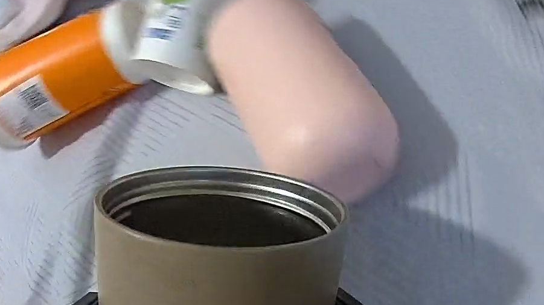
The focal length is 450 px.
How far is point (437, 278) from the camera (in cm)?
17.7
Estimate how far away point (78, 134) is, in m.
0.338
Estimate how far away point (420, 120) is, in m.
0.207
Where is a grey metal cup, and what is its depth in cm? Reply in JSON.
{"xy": [218, 267], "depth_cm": 9.9}
